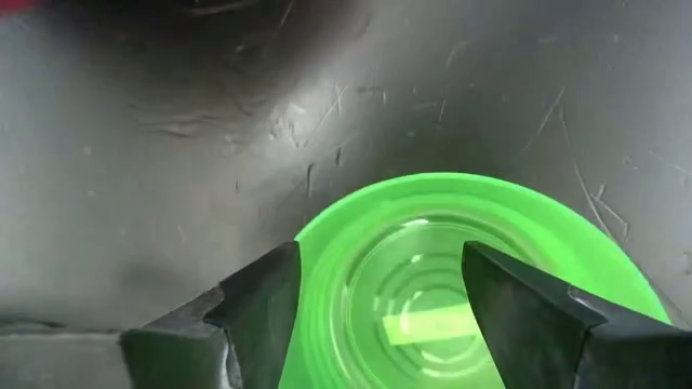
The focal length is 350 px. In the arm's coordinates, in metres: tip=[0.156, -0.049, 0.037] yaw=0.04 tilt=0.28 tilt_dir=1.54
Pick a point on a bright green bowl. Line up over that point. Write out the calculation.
Bright green bowl: at (431, 292)
Where the gripper would land: (373, 239)
Error right in the picture: about 0.024 m
Error up in the picture: about -0.022 m
Picture right, in the arm's axes = (cos(yaw), sin(yaw)) = (cos(0.04), sin(0.04)) = (0.999, 0.040)
Picture up, in the arm's axes = (-sin(yaw), cos(yaw)) = (-0.040, 0.999)
Move = error right * picture right + error up * picture up = 0.024 * (0.999, 0.040) + (-0.022) * (-0.040, 0.999) = (0.025, -0.021) m
New position = tip + move = (0.156, -0.049) + (0.025, -0.021) = (0.181, -0.070) m
Length of the move = sqrt(0.025^2 + (-0.021)^2) = 0.033 m
Already lined up (within 0.02 m)? 0.033 >= 0.02, so no
